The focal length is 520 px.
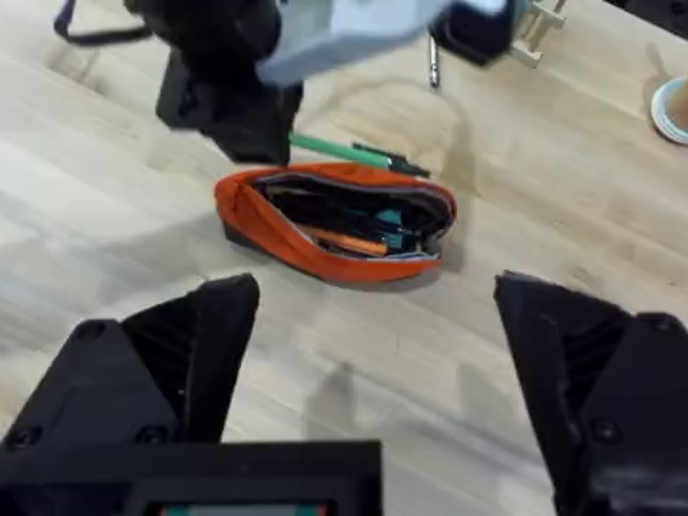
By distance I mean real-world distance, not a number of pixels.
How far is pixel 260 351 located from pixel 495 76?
405 mm

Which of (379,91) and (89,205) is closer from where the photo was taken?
(89,205)

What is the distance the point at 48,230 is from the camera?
53.9 centimetres

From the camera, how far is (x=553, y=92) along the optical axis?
596 mm

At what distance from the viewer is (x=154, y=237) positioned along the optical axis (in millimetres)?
541

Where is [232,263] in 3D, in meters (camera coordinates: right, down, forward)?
(-0.111, 0.005, 0.536)

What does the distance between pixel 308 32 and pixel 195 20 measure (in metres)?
0.051

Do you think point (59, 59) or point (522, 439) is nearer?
point (522, 439)

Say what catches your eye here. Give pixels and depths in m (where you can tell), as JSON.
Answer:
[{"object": "green pen", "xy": [340, 148]}, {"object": "bag", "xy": [340, 231], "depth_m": 0.515}, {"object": "slim grey pen", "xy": [435, 65], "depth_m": 0.591}]

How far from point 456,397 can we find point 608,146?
33.4 cm

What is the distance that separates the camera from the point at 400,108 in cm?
58.4

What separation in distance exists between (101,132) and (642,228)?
59.2 centimetres

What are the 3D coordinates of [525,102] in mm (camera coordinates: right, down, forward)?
(209, -180, 592)

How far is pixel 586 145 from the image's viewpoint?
58.1 centimetres

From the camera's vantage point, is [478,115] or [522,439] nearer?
[522,439]

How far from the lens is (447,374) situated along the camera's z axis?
1.691 ft

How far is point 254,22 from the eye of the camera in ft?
0.826

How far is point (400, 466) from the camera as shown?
1.620ft
